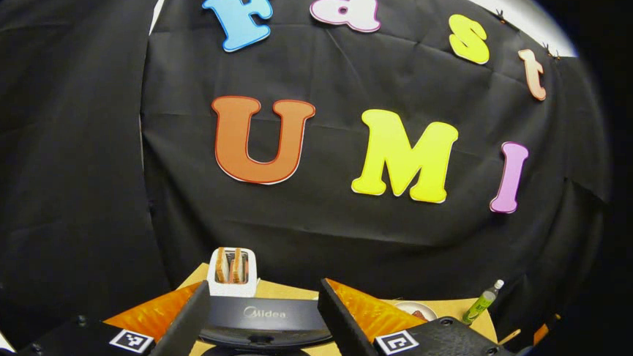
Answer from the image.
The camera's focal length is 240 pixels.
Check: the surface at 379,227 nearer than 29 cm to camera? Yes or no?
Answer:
no
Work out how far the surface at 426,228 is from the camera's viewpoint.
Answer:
Estimated at 71.4 cm.
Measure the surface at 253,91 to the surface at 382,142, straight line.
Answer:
Looks like 41.4 cm.
